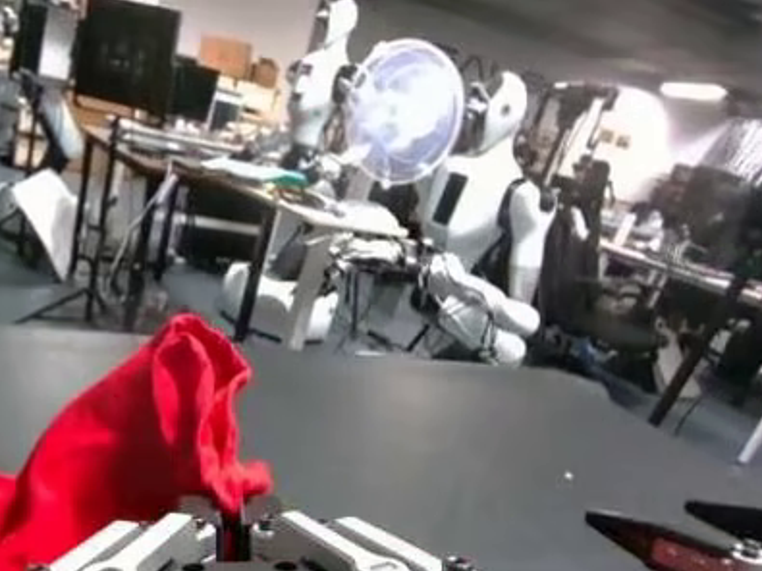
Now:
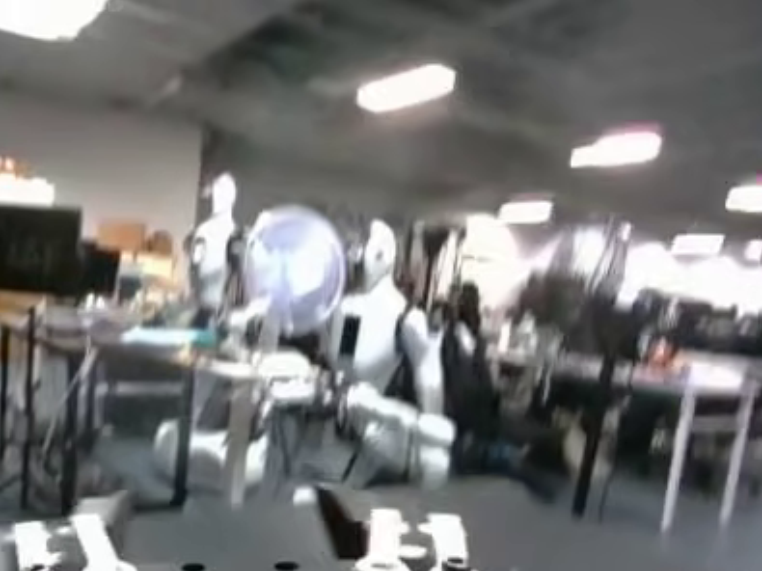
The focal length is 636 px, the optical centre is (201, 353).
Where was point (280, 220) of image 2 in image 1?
[399, 55]
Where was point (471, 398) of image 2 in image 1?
[567, 290]
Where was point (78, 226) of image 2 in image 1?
[174, 34]
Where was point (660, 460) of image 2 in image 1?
out of view
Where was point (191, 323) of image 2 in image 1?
[281, 161]
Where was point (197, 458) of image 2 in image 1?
[263, 303]
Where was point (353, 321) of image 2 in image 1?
[458, 183]
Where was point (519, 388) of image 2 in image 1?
[624, 290]
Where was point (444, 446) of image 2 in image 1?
[524, 334]
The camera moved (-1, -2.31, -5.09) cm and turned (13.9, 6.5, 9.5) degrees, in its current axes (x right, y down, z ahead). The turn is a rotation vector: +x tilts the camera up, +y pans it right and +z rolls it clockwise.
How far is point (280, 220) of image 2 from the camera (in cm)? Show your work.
Match in image 1: (399, 55)
Lens distortion: small
Corrected for the turn = (399, 55) rotated by (-13.9, -6.5, -9.5) degrees = (276, 212)
Parallax in y = 212 - 220 = -8 px, too small to triangulate
Depth by eye: about 185.9 cm
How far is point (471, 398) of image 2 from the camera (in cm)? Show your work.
Match in image 1: (567, 290)
Lens distortion: small
Corrected for the turn = (567, 290) rotated by (-13.9, -6.5, -9.5) degrees = (473, 393)
Parallax in y = 393 - 398 = -5 px, too small to triangulate
Depth by eye: about 268.7 cm
